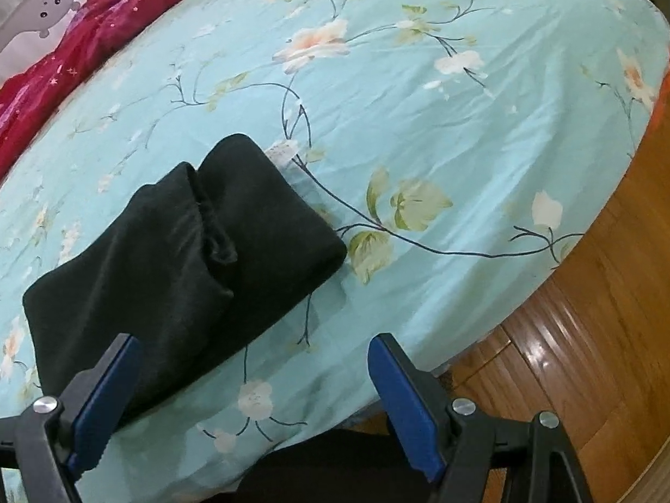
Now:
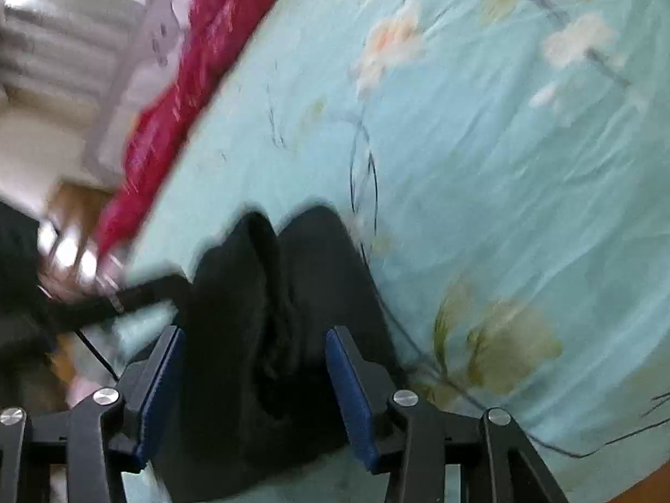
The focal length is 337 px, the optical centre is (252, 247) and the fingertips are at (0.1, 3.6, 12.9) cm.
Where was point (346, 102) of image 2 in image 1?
[272, 75]
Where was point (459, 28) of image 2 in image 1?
[377, 43]
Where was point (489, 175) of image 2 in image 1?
[394, 118]
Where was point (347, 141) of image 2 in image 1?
[275, 98]
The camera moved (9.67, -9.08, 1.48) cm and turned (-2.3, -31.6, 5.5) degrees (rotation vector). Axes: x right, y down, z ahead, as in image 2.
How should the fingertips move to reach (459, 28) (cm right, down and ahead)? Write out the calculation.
In image 1: (377, 43)
Lens distortion: too large to triangulate
Depth ≈ 15.6 cm
Right of the camera ≈ 13.7 cm
Down from the camera ≈ -14.5 cm
From the fingertips = (right, down, depth) - fingertips = (13.7, -14.5, 15.6) - (0.1, 3.6, 12.9) = (13.6, -18.1, 2.7) cm
If I closed now, would that point be between the fingertips? no
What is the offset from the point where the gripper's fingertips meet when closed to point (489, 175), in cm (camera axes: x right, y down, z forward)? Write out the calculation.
In image 1: (394, 118)
Lens distortion: large, but it mostly cancels out here
With the camera's turn undone = (394, 118) rotated by (2.3, 31.6, -5.5) degrees = (704, -11)
Shift in x = 704 - 489 = 215 px
Pixels from centre = 704 - 252 = 452 px
Depth = (focal length · move right - pixels from centre · move ahead) / shift = (337 · 9.67 - 452 · 1.48) / 215 = (3258.79 - 668.96) / 215 = 2589.83 / 215 = 12.0 cm
Right of the camera ≈ 10.5 cm
Down from the camera ≈ -3.2 cm
From the fingertips = (right, down, depth) - fingertips = (10.5, -3.2, 12.0) - (0.1, 3.6, 12.9) = (10.4, -6.8, -0.9) cm
If I closed now, would that point be between the fingertips? no
